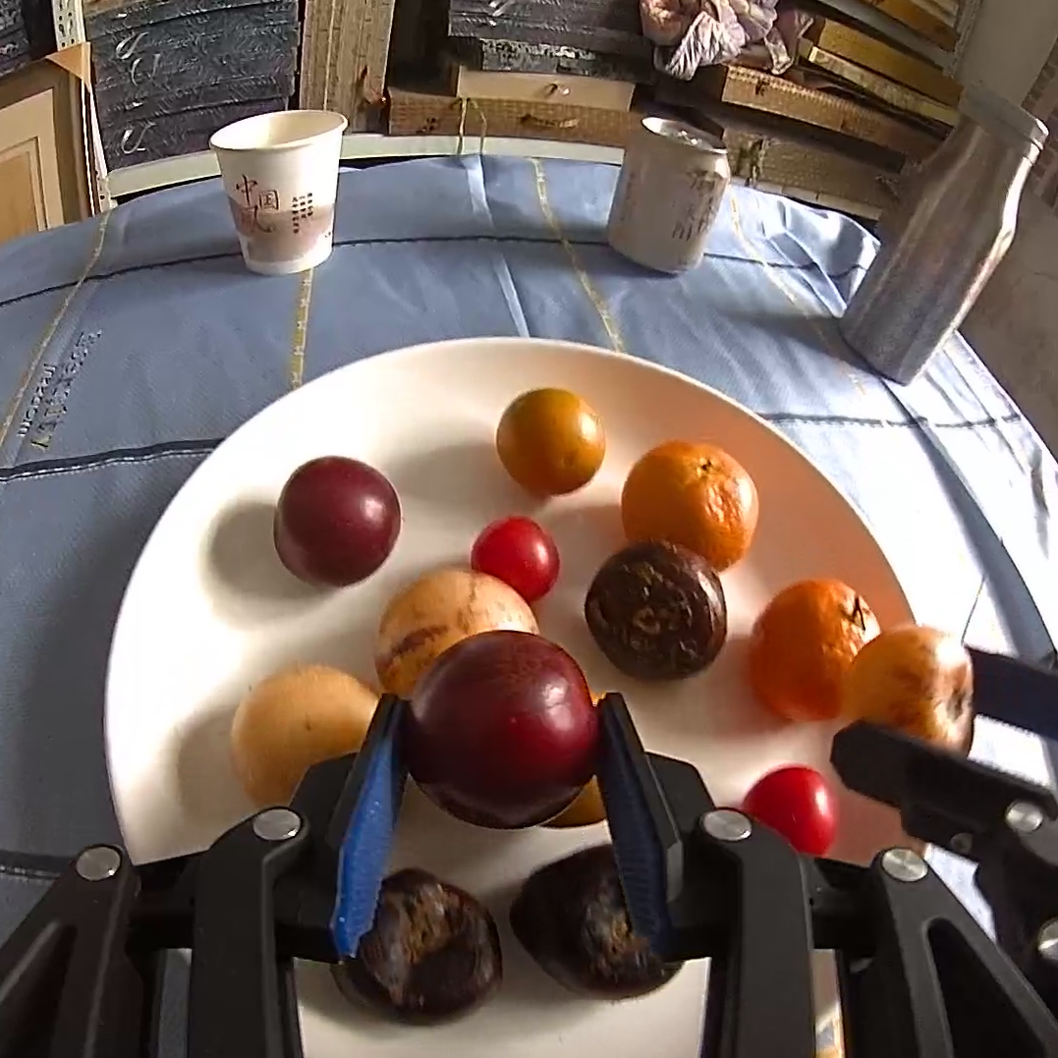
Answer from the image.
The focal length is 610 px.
Input: Which side of the mandarin @ x=807, y=648 is the inner side, facing the dark red plum, in the image, right or left?
Output: left
Input: A laser rangefinder at the camera fires one pulse that strikes both the orange speckled fruit @ x=907, y=688 and the mandarin @ x=807, y=648. Does the reflection off the orange speckled fruit @ x=907, y=688 come back later?
Output: no
Input: If a cover slid in from the right edge of the image, would the dark red plum be hidden after or before the mandarin @ x=807, y=648?
Output: after
Input: Does the mandarin @ x=807, y=648 fail to be nearer the camera than the dark red plum?
Output: yes
